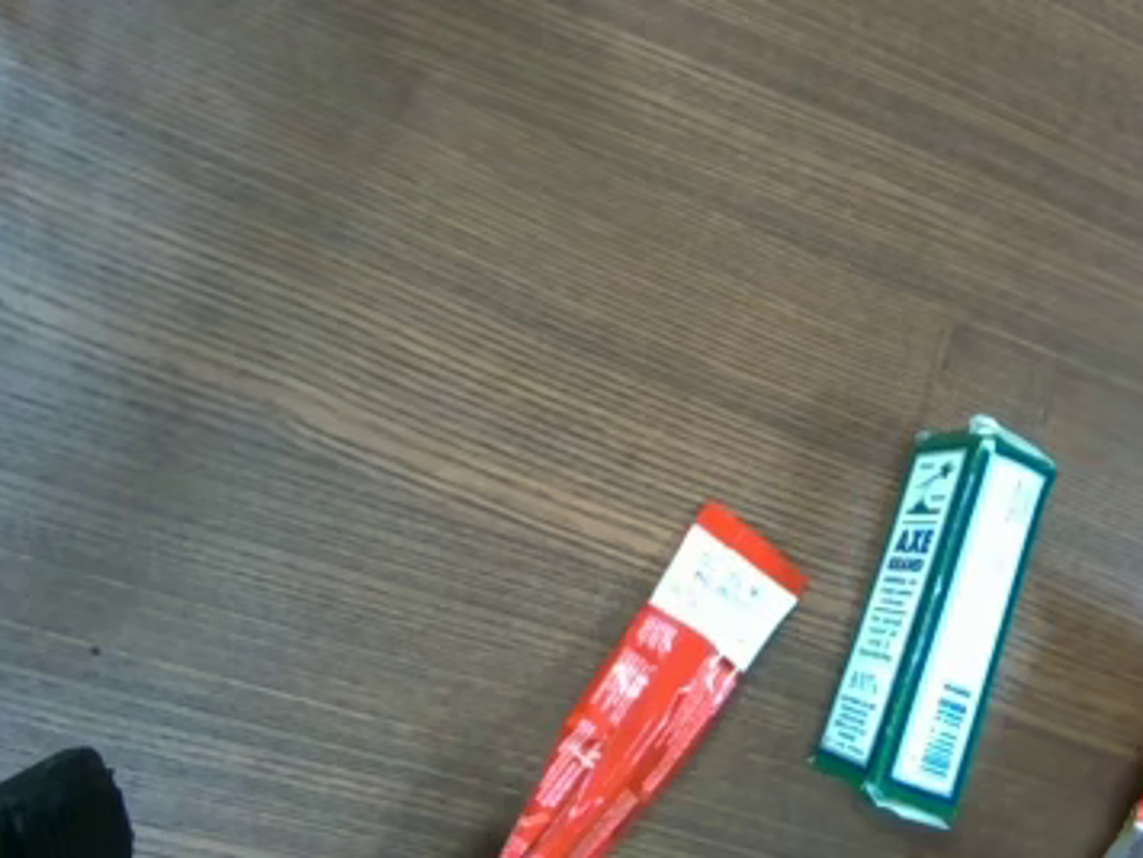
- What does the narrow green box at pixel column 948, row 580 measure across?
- 3.5 cm
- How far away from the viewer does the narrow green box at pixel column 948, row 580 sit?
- 26.0 cm
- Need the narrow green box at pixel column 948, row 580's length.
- 9.9 cm
